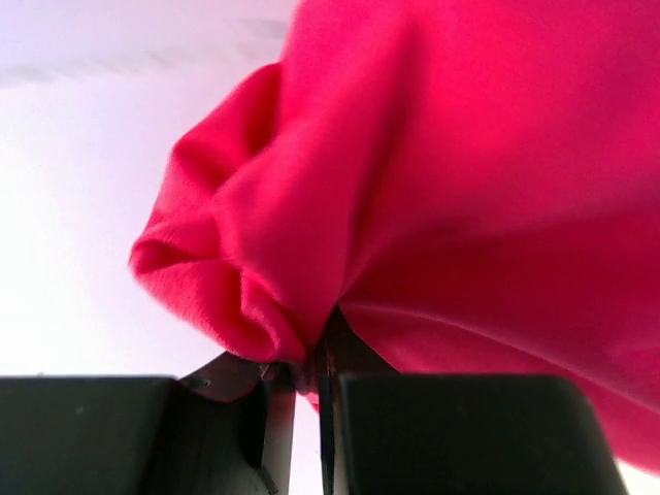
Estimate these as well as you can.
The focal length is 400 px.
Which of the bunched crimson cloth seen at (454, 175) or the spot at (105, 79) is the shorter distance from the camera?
the bunched crimson cloth seen at (454, 175)
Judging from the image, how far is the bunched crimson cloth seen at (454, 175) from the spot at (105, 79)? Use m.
around 0.198 metres
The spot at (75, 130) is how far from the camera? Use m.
around 0.224 metres
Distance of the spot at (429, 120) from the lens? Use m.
around 0.147 metres
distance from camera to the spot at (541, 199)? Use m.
around 0.150 metres
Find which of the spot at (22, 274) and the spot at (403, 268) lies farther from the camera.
the spot at (22, 274)
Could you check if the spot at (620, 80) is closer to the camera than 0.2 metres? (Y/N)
Y
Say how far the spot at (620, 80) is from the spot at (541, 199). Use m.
around 0.046 metres
